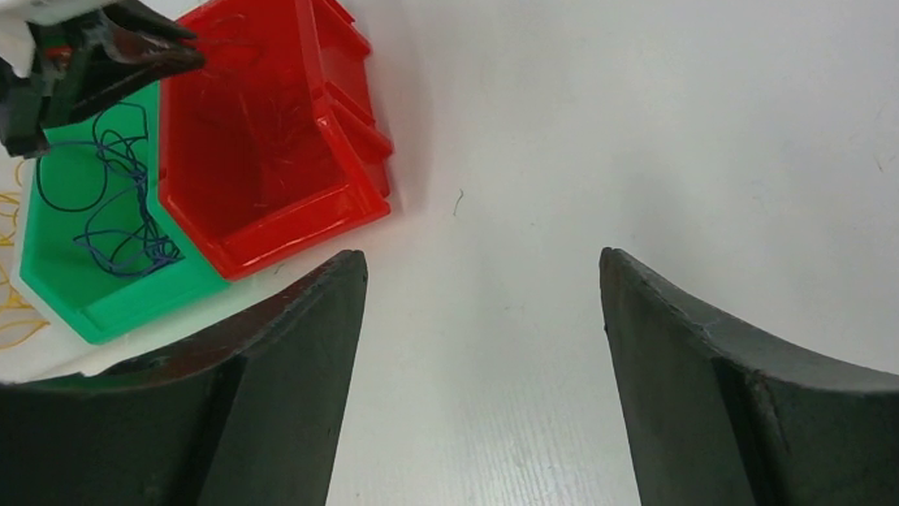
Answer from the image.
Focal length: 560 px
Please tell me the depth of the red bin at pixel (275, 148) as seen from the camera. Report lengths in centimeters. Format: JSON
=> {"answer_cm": 41.5}
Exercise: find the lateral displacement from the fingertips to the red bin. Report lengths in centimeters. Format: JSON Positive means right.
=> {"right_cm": -15.4}
